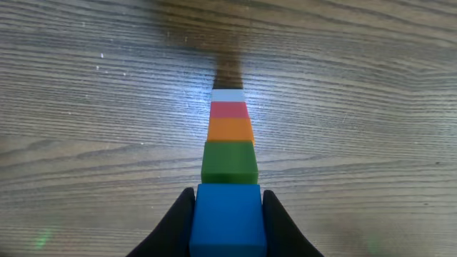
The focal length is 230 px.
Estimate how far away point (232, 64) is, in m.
0.183
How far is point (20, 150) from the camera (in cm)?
21.5
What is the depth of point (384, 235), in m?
0.295
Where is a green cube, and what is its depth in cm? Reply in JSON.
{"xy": [229, 166], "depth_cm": 10.2}
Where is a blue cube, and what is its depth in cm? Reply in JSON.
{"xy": [238, 225], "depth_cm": 7.6}
